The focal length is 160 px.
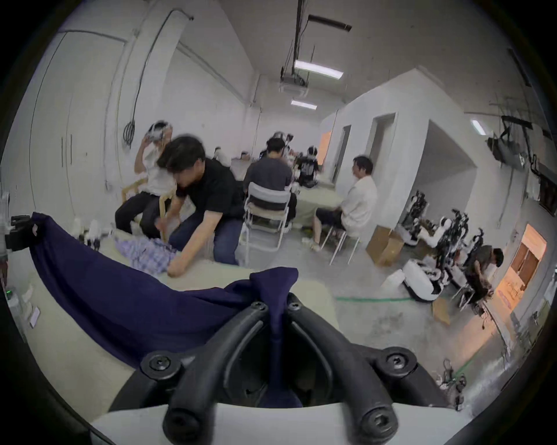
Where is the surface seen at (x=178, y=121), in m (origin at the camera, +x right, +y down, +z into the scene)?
(-2.371, -2.412, 2.974)

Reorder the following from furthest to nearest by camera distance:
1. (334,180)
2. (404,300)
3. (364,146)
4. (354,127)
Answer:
(334,180) → (354,127) → (364,146) → (404,300)

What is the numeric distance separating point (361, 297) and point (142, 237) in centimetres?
202.3

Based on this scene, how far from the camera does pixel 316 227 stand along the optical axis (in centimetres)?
198.8

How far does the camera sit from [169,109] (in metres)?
2.466

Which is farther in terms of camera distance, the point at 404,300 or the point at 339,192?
the point at 339,192

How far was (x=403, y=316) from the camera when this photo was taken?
4.038ft

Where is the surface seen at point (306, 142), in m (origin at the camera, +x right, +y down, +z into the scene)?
(1.361, -3.948, 7.421)

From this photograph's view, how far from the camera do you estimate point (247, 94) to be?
648.9 cm

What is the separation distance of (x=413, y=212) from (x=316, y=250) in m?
2.557

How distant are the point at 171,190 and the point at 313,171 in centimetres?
286.5

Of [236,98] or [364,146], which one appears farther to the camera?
[236,98]

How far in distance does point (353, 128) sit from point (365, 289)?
3.875 m

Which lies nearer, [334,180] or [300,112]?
[334,180]

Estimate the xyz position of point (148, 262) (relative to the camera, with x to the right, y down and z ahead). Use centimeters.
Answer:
(-74.7, 22.6, 73.6)

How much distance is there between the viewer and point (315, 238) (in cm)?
204.4

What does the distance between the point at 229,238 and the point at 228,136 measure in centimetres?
679.0

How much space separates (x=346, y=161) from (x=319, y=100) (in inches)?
192.32

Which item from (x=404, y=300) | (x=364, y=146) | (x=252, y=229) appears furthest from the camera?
(x=364, y=146)

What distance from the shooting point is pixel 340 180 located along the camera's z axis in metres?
4.073

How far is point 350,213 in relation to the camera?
1.593 meters

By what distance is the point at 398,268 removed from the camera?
203.7 centimetres

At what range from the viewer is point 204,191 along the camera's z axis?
0.898 metres
